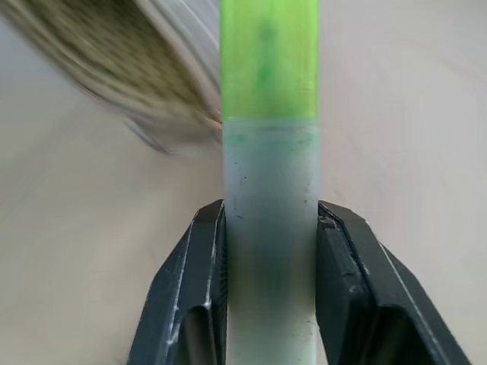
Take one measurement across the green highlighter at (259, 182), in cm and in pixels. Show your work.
True size ≈ 2.4 cm
Opposite edges: (224, 182), (317, 182)
Size in the image = 317 - 224 = 93 px
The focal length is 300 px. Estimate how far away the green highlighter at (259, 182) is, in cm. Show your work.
Distance = focal length * true size / size in the image = 300 * 2.4 / 93 = 7.7 cm
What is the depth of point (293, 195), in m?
0.07
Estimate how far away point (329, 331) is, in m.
0.07
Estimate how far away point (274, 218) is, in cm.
7.4
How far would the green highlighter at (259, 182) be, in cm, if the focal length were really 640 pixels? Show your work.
Distance = focal length * true size / size in the image = 640 * 2.4 / 93 = 16.5 cm
